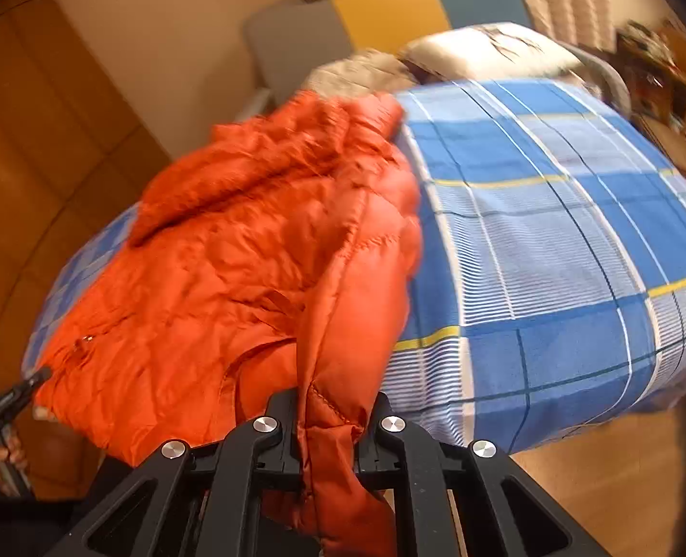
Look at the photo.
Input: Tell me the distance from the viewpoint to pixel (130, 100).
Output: 1.191 metres
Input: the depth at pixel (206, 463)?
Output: 0.062 metres
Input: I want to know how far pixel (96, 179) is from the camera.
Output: 1.036 metres
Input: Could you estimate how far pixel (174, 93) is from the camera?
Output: 1.225 metres
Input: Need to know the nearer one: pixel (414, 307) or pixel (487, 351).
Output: pixel (487, 351)
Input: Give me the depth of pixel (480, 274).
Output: 0.218 metres
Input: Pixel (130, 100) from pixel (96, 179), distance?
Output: 0.604 metres
